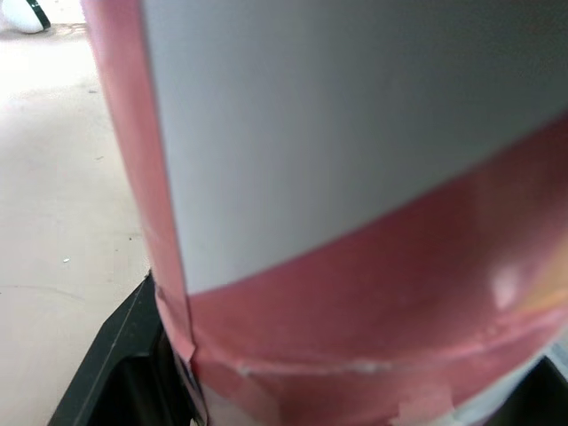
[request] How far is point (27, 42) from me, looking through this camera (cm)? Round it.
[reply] 23
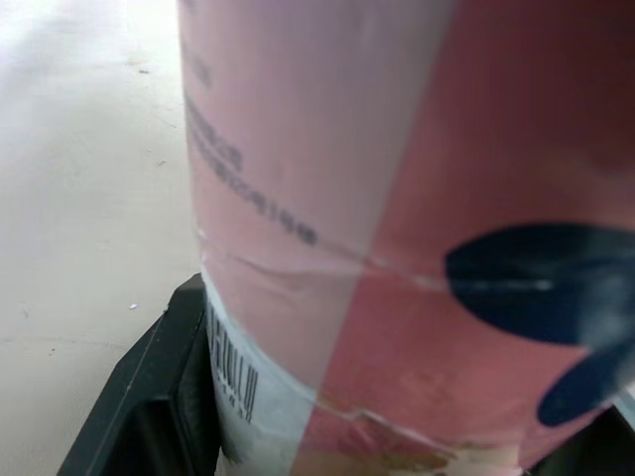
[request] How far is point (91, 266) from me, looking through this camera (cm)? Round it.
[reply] 11
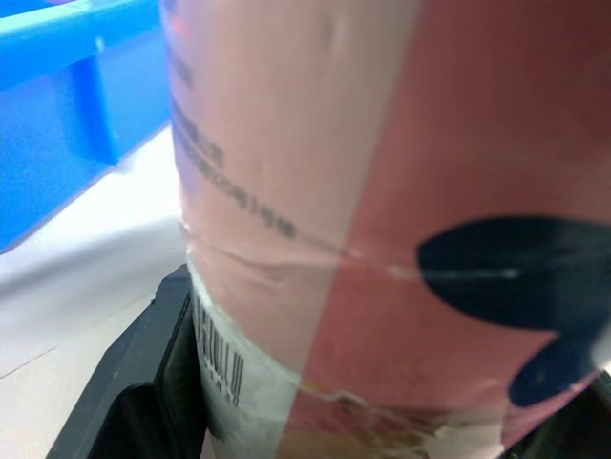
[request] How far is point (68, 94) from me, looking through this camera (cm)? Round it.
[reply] 13
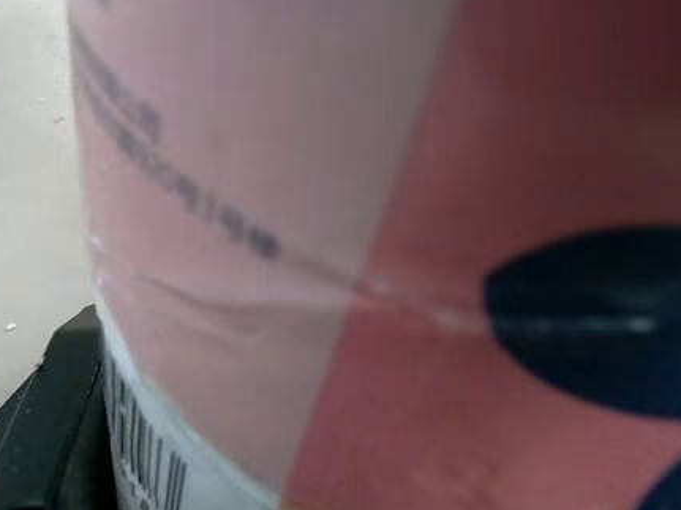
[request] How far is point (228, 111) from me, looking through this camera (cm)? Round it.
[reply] 6
